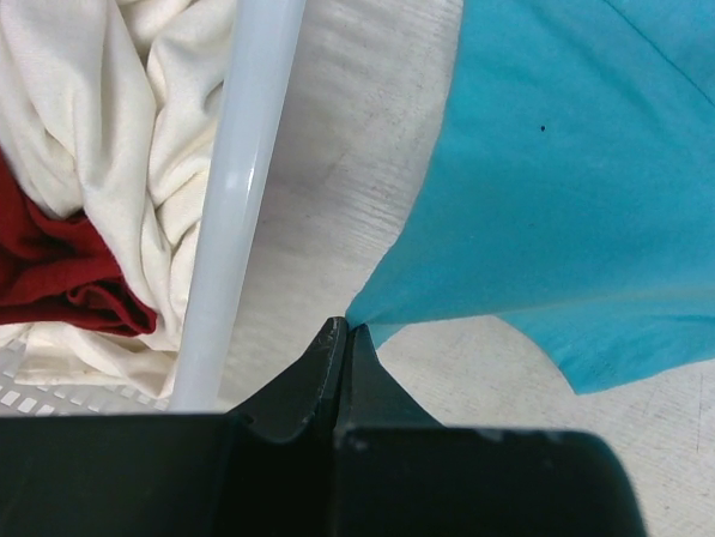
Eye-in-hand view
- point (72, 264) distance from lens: 16 cm.
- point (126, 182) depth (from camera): 14 cm.
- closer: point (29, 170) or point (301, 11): Point (301, 11).
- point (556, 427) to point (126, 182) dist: 23 cm.
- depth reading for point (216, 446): 3 cm.
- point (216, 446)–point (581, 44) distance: 19 cm.
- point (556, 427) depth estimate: 25 cm.
